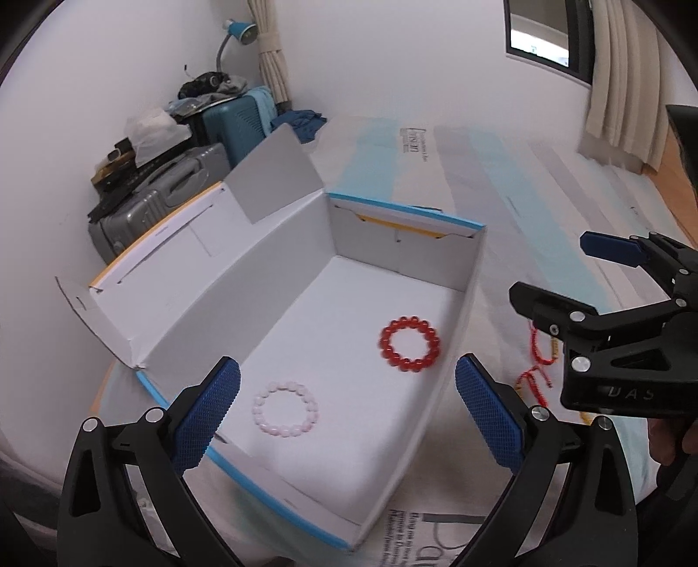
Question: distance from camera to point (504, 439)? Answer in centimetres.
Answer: About 6.3 cm.

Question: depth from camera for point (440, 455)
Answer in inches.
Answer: About 8.7 in.

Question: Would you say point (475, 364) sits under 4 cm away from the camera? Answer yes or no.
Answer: No.

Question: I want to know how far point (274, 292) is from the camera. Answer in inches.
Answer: About 13.3 in.

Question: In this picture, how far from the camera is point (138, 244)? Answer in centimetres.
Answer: About 35.0 cm.

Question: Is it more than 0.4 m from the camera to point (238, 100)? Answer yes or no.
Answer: Yes.

